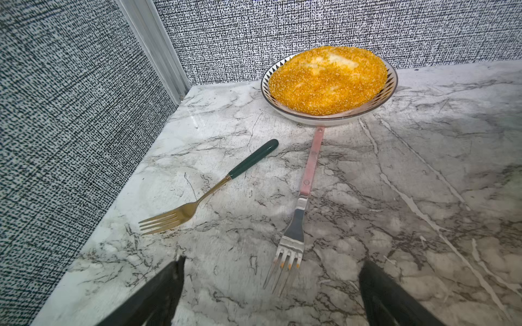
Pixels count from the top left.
To line the gripper up with the patterned plate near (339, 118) in its own frame, it must move 3.5 centimetres up.
In this image, the dark-handled utensil near (176, 216) sits on the gripper's left.
To reach the patterned plate, the hand has to go right.
